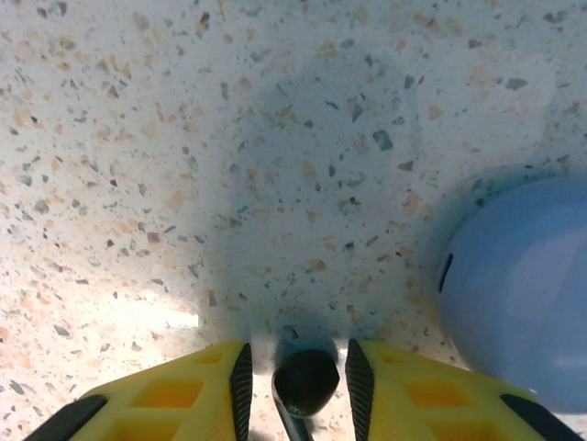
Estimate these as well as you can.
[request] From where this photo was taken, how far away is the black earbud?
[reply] Somewhere near 87 mm.
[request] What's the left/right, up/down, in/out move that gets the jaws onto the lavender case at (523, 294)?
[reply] It's 40 mm right, 32 mm up and 15 mm back.
